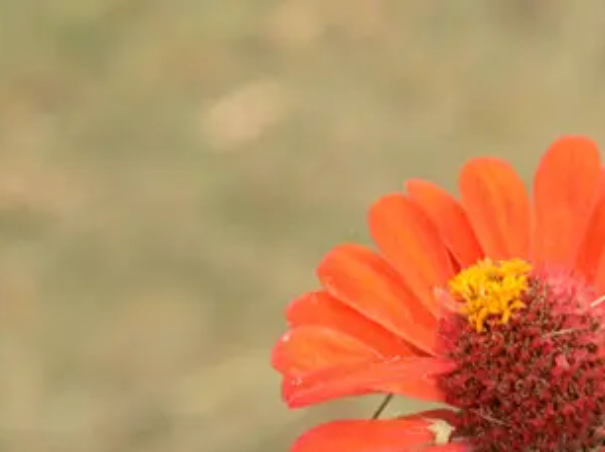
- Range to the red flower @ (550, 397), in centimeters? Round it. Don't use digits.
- Nineteen centimetres.
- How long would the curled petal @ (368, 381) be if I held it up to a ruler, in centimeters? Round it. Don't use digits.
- Two centimetres.
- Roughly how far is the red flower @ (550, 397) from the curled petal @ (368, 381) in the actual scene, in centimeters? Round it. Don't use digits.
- Two centimetres.
